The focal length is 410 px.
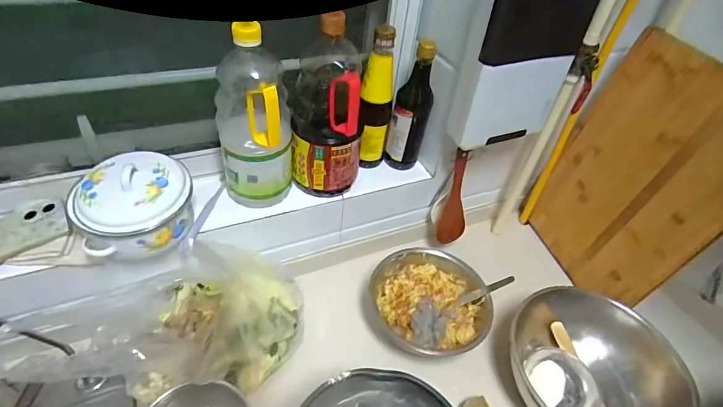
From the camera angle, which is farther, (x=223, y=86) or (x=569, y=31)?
(x=569, y=31)

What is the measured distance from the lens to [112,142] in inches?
27.22

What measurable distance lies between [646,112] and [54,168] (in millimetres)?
990

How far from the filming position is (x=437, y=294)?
78.9cm

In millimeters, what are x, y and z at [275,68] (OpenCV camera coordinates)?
(-119, -186, 560)

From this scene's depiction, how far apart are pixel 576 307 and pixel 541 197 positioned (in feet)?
0.999

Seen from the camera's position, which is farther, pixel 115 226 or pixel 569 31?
pixel 569 31

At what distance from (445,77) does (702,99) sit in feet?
1.352

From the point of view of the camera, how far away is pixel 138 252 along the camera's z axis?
22.63 inches

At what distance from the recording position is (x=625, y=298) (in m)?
0.773

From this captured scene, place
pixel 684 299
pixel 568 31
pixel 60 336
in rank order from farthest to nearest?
1. pixel 684 299
2. pixel 568 31
3. pixel 60 336

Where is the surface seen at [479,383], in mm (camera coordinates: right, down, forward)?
(201, 307, 694)

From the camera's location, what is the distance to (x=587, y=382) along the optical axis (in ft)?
2.145

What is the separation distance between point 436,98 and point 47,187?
655 millimetres

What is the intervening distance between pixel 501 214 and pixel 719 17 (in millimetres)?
560

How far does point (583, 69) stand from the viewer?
0.684 meters

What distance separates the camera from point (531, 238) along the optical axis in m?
0.972

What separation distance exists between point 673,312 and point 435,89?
0.720 m

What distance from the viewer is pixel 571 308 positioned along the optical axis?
29.85 inches

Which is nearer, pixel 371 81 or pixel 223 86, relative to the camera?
pixel 223 86

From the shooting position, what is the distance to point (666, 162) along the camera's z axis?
2.298 ft

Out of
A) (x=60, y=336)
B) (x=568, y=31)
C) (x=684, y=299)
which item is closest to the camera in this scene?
(x=60, y=336)

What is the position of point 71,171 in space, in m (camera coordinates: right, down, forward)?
(-0.457, -0.050, 0.641)
